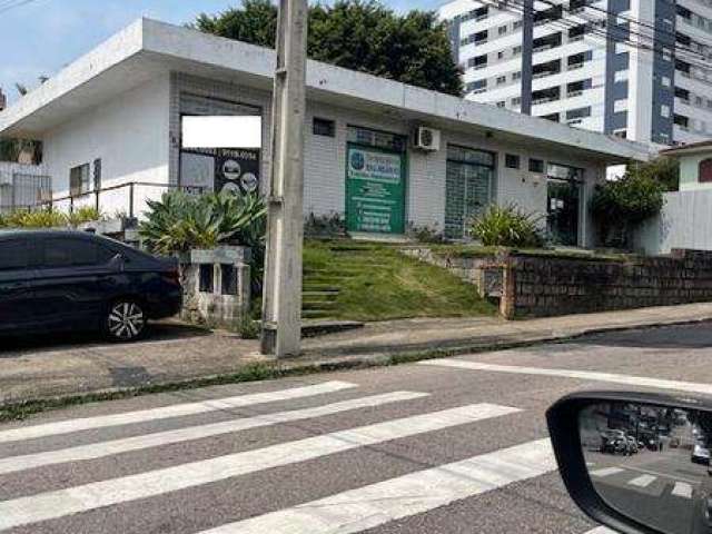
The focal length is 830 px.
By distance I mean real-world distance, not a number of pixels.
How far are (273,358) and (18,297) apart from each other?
3.67 meters

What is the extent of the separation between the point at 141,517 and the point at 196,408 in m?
3.40

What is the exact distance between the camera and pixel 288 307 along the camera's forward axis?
1087 cm

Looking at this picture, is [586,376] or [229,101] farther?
[229,101]

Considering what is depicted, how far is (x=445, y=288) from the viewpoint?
54.5ft

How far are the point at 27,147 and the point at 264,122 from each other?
19041 mm

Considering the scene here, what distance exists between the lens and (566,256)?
17.4m

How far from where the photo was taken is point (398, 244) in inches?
838

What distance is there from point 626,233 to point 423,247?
554 inches

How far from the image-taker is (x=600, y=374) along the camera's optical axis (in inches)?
383

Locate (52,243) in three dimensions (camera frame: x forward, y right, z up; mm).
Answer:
(11898, -4358, 344)

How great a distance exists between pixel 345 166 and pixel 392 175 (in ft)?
5.85

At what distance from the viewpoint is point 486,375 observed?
9766 mm

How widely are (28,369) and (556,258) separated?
10.6 metres

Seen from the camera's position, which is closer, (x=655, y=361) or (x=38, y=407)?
(x=38, y=407)

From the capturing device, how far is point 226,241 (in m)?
14.3

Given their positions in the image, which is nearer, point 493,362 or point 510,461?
point 510,461

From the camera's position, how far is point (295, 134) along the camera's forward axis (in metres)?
11.0

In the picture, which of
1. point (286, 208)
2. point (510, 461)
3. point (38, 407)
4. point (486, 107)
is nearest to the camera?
point (510, 461)

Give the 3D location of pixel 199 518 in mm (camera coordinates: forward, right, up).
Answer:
(4637, -876, -1412)

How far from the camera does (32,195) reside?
27875mm

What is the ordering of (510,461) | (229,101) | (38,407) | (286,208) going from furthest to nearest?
(229,101), (286,208), (38,407), (510,461)

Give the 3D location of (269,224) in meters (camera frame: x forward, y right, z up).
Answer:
(10.98, -1.14, 0.57)
